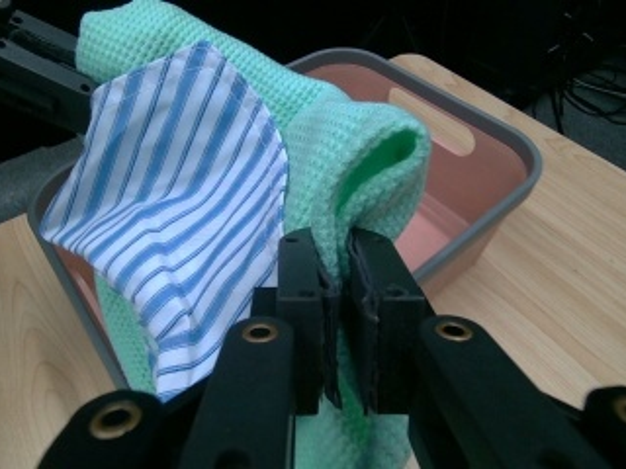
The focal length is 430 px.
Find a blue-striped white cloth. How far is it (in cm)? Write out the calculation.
Pixel: (167, 210)
Opposite edges: (97, 271), (279, 138)
Apparent size = √((279 - 97)² + (271 - 138)²) = 225 px
True size ≈ 6.9 cm
Distance = focal length · true size / apparent size = 430 · 6.9 / 225 = 13.2 cm
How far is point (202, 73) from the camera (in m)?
0.137
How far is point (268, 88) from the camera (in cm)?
14.5
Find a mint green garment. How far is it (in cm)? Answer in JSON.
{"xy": [357, 141], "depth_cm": 9.8}
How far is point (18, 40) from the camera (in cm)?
15.1
